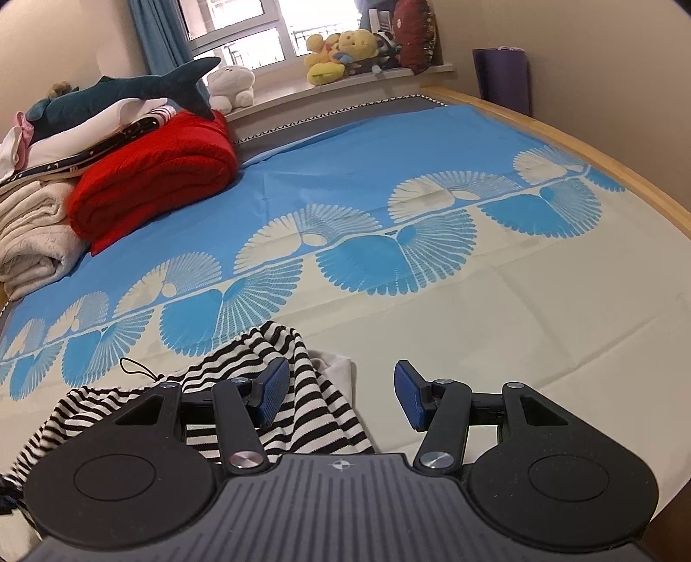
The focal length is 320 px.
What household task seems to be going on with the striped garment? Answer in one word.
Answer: Folding
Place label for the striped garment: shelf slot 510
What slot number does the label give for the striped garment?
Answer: Slot 510
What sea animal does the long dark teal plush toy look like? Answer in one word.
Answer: Shark
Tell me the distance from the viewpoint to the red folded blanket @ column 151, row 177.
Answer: 761mm.
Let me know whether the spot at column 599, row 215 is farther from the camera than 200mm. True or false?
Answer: True.
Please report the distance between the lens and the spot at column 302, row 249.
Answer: 552mm.
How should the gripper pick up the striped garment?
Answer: Pinch the fabric gently
